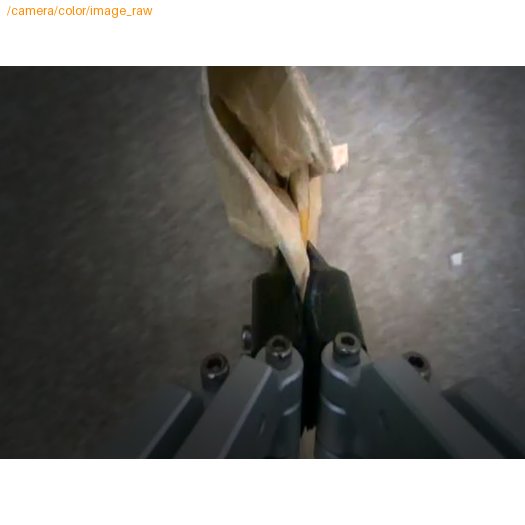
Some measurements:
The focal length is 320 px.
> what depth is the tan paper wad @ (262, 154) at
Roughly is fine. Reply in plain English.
Roughly 12 cm.
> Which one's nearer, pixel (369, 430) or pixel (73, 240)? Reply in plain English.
The nearer one is pixel (369, 430).
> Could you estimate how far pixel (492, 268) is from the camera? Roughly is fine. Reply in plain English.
Roughly 21 cm.
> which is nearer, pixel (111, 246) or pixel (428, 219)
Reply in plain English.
Closer: pixel (111, 246)
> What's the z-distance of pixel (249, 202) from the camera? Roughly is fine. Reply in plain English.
That's 12 cm.
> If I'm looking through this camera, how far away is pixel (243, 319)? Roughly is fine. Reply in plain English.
Approximately 14 cm.
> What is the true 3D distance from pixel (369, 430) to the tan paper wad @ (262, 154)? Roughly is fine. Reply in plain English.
Around 8 cm.
